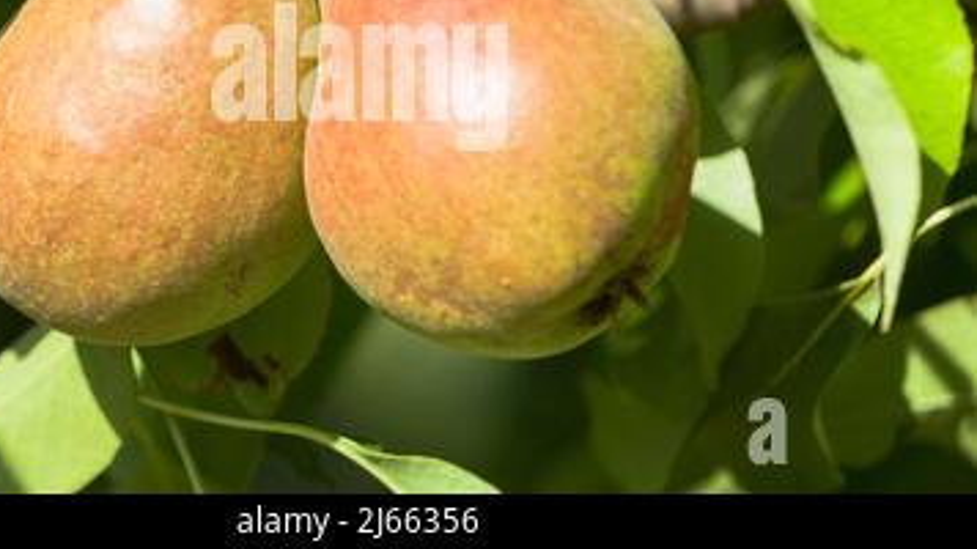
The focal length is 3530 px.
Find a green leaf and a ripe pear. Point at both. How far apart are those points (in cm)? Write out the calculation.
Green leaf: pixel (681, 328), depth ≈ 77.4 cm
Ripe pear: pixel (498, 130), depth ≈ 55.5 cm
Difference across the image ≈ 6.6 cm
Depth difference = 77.4 - 55.5 = 21.9 cm
Straight-line distance = sqrt(difference across the image^2 + depth difference^2) = sqrt(6.6^2 + 21.9^2) = 22.9 cm
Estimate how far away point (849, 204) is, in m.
0.79
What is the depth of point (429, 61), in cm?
56.1
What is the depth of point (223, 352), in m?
0.68
